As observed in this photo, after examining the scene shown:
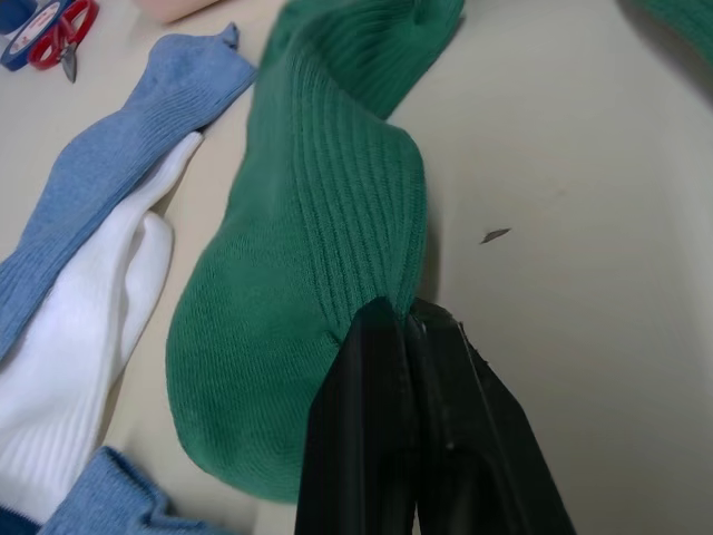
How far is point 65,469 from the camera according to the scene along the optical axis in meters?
0.138

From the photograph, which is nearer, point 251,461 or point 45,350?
point 251,461

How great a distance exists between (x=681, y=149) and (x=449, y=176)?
5.3 cm

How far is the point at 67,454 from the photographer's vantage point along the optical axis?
0.140 meters

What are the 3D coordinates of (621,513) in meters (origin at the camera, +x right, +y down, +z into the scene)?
(0.045, 0.041, 0.074)

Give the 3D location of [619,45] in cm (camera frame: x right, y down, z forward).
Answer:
(7.1, -6.0, 11.7)

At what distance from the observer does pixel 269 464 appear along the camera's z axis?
0.335 ft

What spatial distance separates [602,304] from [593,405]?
21mm

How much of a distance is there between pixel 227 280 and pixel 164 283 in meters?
0.063

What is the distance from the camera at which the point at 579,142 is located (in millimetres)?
110

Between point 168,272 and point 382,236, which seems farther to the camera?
point 168,272

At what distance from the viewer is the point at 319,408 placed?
0.217 ft

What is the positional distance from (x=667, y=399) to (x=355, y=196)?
7.5cm

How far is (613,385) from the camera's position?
0.272 feet

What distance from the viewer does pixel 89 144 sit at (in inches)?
8.99

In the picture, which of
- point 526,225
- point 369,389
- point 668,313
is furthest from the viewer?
point 526,225

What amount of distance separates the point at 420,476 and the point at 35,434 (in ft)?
0.480

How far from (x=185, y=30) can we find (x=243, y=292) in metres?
0.256

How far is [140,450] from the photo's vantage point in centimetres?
13.3

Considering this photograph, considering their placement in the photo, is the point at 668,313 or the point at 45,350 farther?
the point at 45,350

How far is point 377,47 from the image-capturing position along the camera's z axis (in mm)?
151

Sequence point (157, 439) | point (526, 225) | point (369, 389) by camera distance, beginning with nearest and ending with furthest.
point (369, 389), point (526, 225), point (157, 439)

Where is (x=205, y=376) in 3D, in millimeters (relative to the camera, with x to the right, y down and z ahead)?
(-38, 27, 111)
